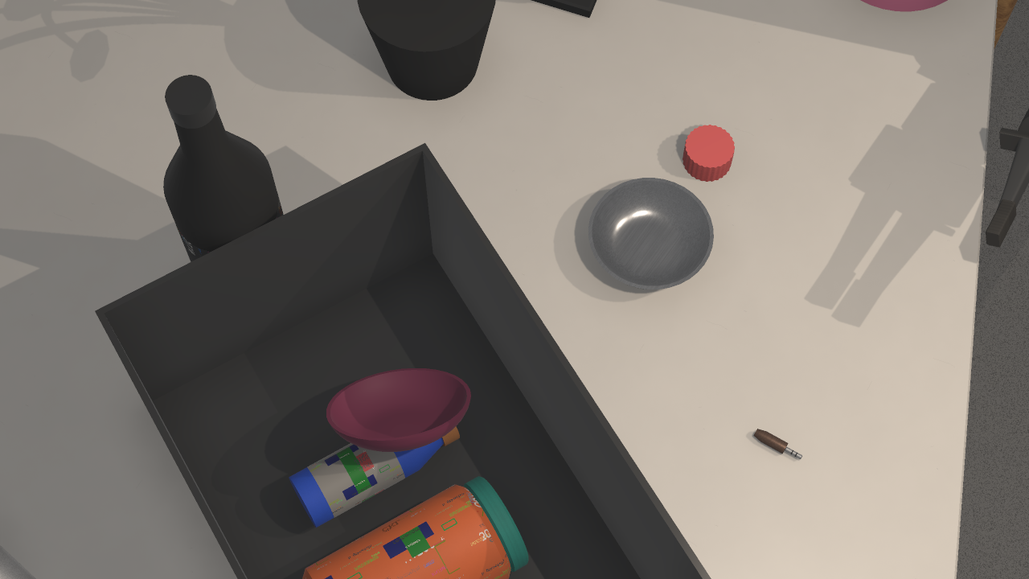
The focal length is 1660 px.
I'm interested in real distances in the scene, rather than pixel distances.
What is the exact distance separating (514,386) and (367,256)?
0.153m

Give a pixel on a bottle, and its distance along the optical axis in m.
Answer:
(357,477), 1.220 m

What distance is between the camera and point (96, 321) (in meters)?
1.320

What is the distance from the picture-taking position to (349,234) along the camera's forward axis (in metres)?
1.236

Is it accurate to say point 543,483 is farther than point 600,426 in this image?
Yes

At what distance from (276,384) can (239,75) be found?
0.947ft

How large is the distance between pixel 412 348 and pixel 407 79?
0.230m

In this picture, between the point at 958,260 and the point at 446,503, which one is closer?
the point at 446,503

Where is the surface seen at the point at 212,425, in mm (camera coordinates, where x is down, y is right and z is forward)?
(105, -233, 1280)

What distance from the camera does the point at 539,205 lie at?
1.364m

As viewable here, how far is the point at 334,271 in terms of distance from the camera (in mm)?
1273

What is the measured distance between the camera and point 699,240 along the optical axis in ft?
4.372

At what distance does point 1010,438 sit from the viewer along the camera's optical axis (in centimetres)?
213.6

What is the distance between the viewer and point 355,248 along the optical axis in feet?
4.134

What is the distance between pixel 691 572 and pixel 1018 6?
159.4 centimetres

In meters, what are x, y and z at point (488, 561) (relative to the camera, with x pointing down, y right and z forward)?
(0.191, -0.018, 1.165)

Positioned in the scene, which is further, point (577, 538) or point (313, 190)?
point (313, 190)

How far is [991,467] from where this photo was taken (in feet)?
6.954
